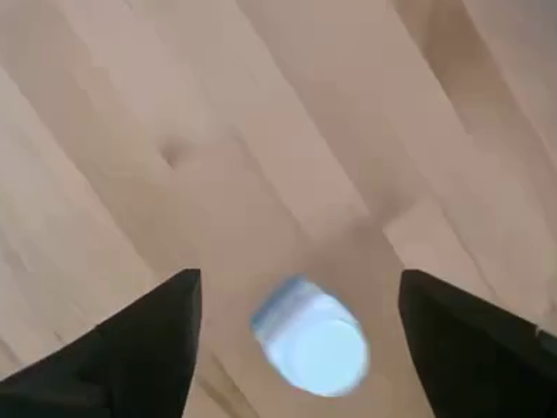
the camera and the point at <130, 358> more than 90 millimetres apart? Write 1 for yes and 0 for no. 0
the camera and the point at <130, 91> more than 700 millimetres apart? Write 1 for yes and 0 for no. 0
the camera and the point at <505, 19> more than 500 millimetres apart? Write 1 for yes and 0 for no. 0
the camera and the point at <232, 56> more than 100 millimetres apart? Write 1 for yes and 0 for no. 1
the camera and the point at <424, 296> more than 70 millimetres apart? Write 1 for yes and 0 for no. 1
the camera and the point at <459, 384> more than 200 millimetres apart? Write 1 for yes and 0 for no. 0
